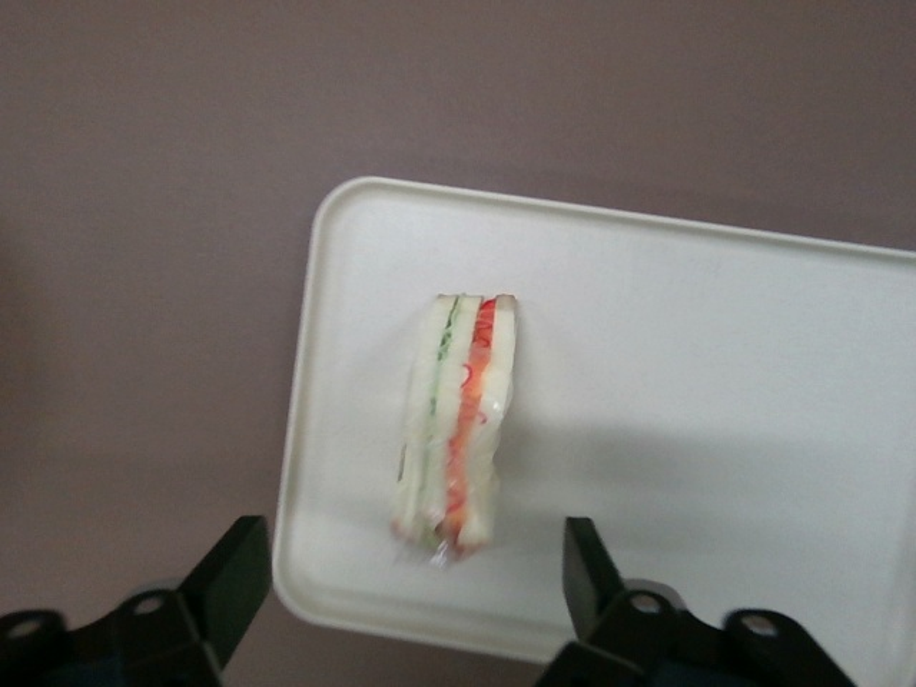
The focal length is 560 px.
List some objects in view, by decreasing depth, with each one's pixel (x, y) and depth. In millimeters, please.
1. white plastic tray: [732, 411]; 318 mm
2. wrapped sandwich: [447, 483]; 239 mm

